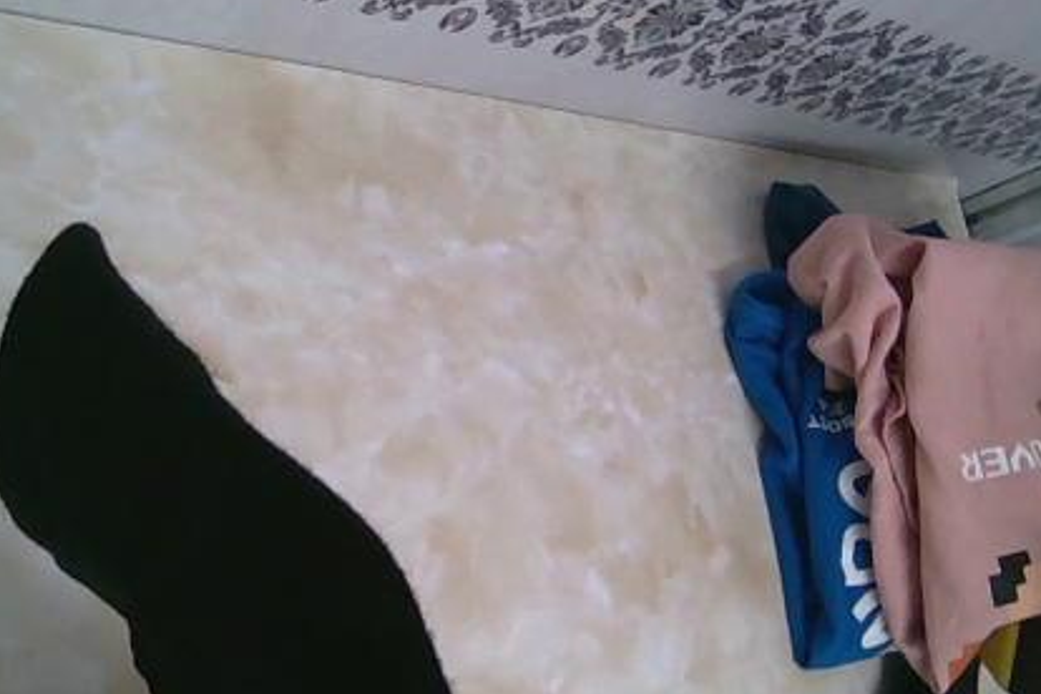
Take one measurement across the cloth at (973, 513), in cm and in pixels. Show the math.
Actual size ≈ 19.8 cm
Opposite edges: (956, 674), (1002, 246)
Apparent size = sqrt((1002 - 956)^2 + (674 - 246)^2) = 430 px
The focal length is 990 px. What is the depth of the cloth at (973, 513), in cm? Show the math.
Depth = focal length * actual size / apparent size = 990 * 19.8 / 430 = 45.6 cm
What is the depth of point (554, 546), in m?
0.39
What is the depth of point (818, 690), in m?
0.46
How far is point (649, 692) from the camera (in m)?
0.40
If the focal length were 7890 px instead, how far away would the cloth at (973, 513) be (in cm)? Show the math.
Depth = focal length * actual size / apparent size = 7890 * 19.8 / 430 = 363.3 cm
